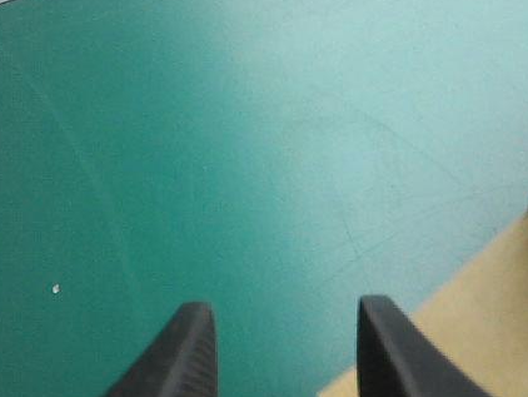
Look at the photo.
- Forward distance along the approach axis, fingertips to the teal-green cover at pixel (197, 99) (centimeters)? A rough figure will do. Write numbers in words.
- Thirty-nine centimetres
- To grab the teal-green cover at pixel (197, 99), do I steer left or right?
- Left
